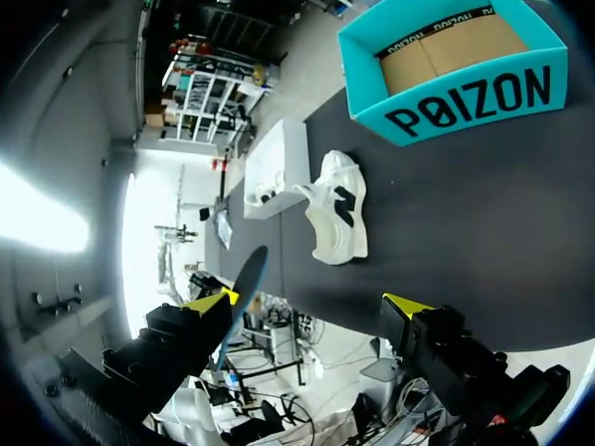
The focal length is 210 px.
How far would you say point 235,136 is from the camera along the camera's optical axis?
174.60 inches

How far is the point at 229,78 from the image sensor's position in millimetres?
2694

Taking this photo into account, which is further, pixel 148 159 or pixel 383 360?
pixel 148 159

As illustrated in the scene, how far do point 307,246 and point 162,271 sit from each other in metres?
1.376

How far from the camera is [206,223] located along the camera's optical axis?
104.03 inches

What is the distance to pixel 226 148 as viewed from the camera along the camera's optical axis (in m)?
4.851

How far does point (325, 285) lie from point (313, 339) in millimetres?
1539

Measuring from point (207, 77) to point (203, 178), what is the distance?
2.496 metres

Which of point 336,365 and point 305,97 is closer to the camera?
point 336,365

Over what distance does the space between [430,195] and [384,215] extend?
0.387 ft

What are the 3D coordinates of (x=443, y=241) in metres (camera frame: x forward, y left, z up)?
(0.317, -0.265, -0.034)

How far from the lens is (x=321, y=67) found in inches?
76.84

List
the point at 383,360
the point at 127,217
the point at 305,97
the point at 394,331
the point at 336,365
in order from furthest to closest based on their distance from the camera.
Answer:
the point at 127,217 > the point at 305,97 > the point at 336,365 > the point at 383,360 > the point at 394,331

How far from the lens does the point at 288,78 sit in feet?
8.672

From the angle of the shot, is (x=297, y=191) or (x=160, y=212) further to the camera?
(x=160, y=212)

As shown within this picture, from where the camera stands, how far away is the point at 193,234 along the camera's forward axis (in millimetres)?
1724

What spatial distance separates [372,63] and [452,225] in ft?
1.398

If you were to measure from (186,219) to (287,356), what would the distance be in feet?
11.145

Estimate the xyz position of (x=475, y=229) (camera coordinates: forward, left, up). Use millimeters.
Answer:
(263, -300, -11)

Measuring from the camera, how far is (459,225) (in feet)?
0.955

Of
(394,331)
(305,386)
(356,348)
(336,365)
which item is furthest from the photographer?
(305,386)

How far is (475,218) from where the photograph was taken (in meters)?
0.264

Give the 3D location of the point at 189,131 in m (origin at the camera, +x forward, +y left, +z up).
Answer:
(4.306, 2.646, 2.199)
